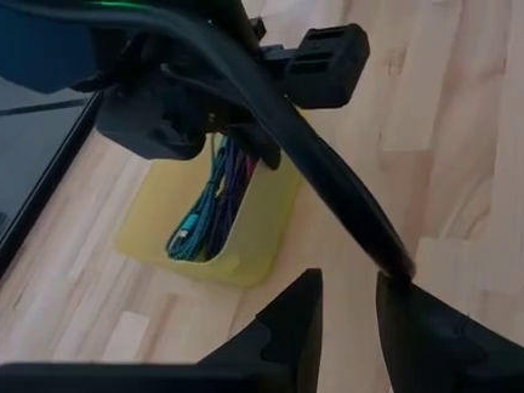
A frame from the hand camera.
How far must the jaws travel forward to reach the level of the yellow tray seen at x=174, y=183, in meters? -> That'd be 0.281 meters.
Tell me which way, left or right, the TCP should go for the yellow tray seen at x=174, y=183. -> Left, as far as I can tell.
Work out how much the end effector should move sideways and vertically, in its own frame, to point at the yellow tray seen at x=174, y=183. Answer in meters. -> Move 0.154 meters left and 0.041 meters down.
